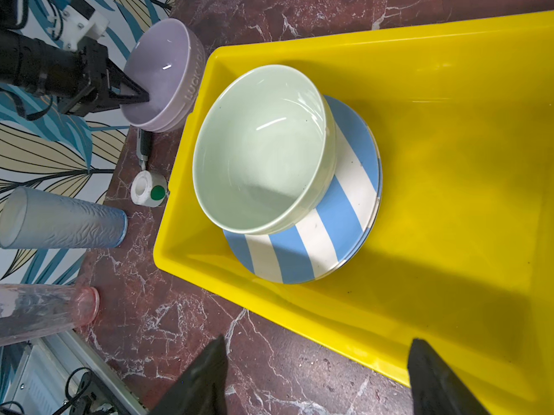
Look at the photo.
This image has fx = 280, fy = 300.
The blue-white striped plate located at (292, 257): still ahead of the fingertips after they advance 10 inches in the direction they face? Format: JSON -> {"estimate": false}
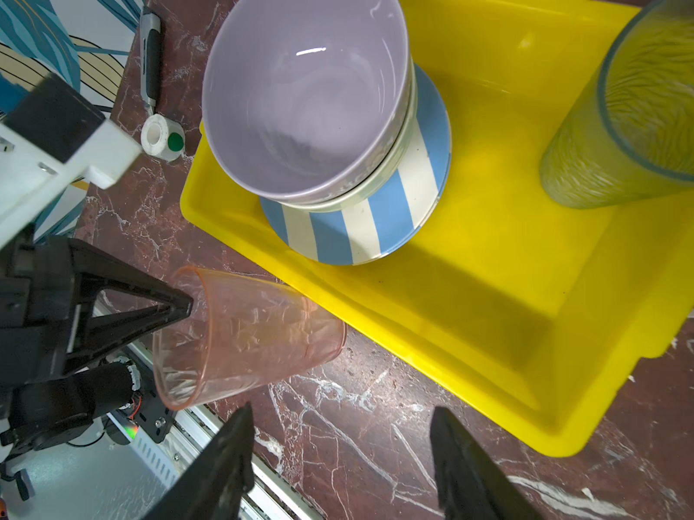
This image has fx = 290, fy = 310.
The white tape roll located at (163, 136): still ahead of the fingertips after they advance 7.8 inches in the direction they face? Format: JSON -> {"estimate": true}
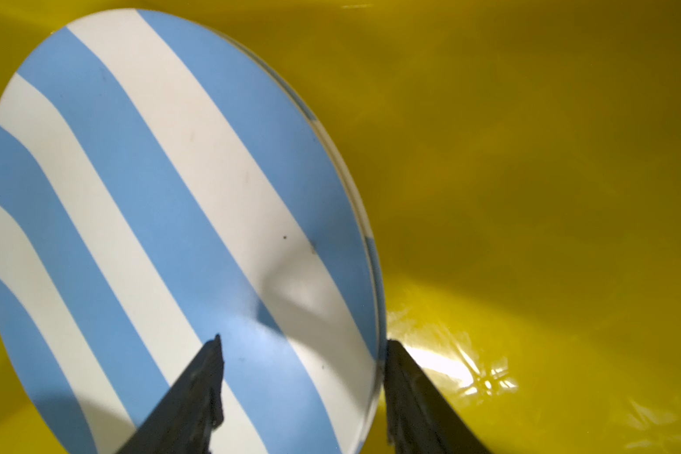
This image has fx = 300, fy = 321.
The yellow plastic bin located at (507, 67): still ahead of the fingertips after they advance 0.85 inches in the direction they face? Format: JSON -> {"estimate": true}
